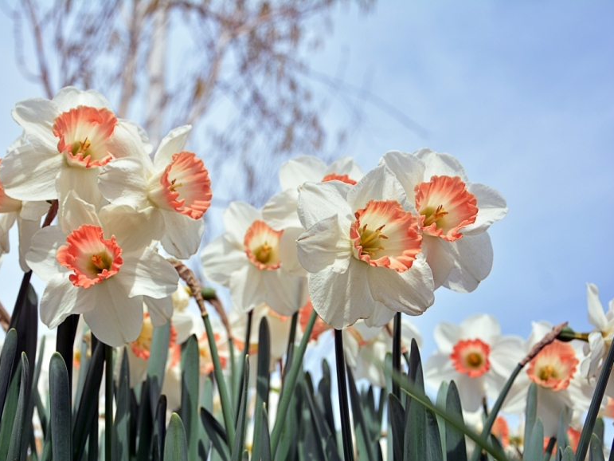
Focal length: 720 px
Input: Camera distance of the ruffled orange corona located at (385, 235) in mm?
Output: 436 millimeters.
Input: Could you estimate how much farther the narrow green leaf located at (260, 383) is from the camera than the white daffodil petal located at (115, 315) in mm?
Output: 82 millimeters.
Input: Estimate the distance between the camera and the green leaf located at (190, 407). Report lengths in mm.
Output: 524 millimeters.
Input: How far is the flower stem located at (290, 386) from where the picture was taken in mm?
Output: 483 millimeters.
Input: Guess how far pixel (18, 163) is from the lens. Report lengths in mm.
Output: 459 millimeters.
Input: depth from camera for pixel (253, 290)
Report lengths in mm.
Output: 591 millimeters.
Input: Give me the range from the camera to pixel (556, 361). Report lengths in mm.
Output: 608 millimeters.
